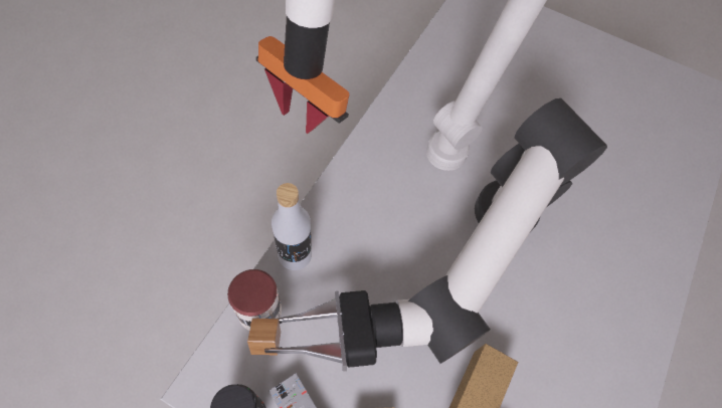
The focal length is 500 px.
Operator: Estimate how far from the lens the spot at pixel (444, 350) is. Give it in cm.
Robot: 70.2
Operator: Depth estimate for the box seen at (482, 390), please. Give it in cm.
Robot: 74.8
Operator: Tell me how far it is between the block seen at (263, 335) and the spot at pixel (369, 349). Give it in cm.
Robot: 15.1
